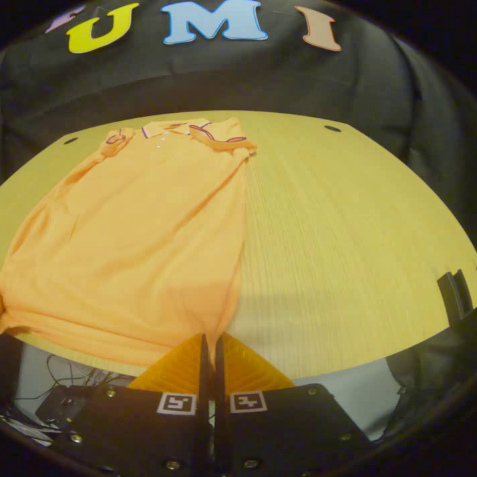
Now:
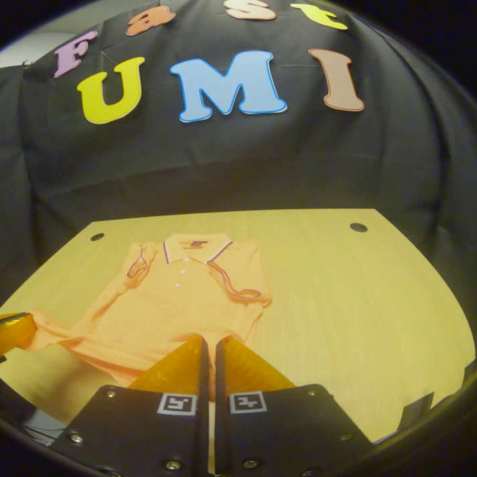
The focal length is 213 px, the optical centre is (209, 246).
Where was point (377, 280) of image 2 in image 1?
[355, 158]
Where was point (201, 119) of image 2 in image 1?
[184, 42]
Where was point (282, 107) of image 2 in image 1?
[264, 36]
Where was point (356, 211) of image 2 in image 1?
[330, 121]
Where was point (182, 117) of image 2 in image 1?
[166, 41]
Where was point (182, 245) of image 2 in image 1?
[161, 126]
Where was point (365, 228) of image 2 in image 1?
[339, 130]
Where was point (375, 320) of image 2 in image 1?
[362, 179]
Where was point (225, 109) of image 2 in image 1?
[209, 35]
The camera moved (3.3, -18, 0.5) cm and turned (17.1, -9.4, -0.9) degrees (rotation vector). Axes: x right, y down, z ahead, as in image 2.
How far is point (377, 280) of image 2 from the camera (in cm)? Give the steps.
Match in image 1: (355, 158)
Lens distortion: too large to triangulate
Depth ≈ 31.6 cm
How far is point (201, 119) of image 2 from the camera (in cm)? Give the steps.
Match in image 1: (184, 42)
Lens distortion: too large to triangulate
Depth ≈ 56.4 cm
